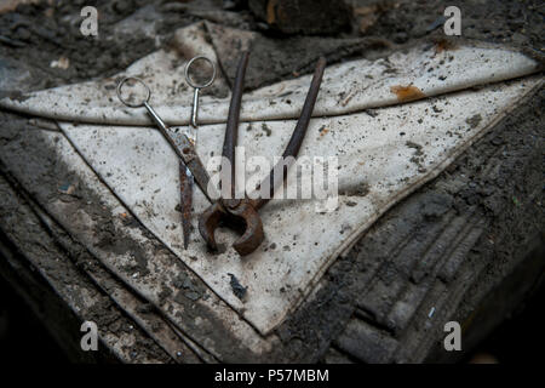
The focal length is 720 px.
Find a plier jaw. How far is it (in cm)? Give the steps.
Location: (233, 218)
Edge pixels: (201, 215), (264, 234)
Size in the image = √((264 − 201)² + (234 − 215)²) = 66 px
Real size ≈ 5.3 cm
Distance = focal length × real size / size in the image = 720 × 5.3 / 66 = 57.8 cm
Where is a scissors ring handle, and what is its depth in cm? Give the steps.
Location: (128, 102)
Edge pixels: (119, 83), (145, 103)
Size in the image = √((145 − 119)² + (103 − 83)²) = 33 px
Real size ≈ 3.2 cm
Distance = focal length × real size / size in the image = 720 × 3.2 / 33 = 69.8 cm
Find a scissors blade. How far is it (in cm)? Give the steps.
Location: (185, 200)
Edge pixels: (181, 160), (187, 247)
Size in the image = √((187 − 181)² + (247 − 160)²) = 87 px
Real size ≈ 7.5 cm
Distance = focal length × real size / size in the image = 720 × 7.5 / 87 = 62.1 cm
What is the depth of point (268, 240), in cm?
58.1
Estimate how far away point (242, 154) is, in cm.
63.8
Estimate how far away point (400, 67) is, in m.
0.68
